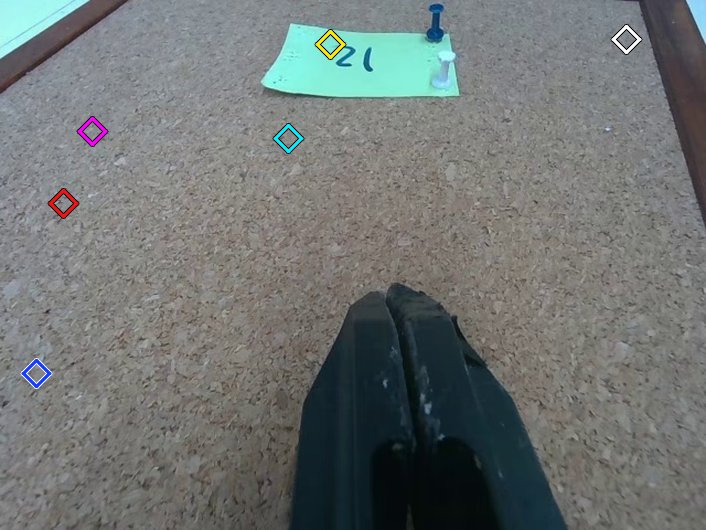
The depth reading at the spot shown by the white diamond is 18 cm.
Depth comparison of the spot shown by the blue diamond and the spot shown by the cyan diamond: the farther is the spot shown by the cyan diamond.
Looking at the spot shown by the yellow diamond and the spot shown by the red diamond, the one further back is the spot shown by the yellow diamond.
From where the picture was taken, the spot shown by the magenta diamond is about 16 cm away.
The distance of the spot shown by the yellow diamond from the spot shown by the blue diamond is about 17 cm.
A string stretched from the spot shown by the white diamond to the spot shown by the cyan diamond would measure 15 cm.
